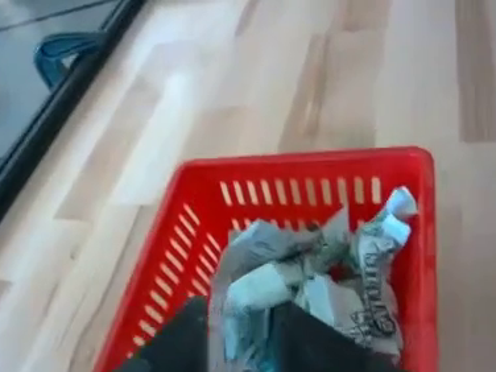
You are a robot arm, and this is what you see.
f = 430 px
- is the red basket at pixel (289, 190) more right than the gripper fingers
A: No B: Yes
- B
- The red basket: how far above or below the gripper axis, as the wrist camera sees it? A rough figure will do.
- 10 millimeters up.
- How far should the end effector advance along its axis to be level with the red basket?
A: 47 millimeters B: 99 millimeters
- B
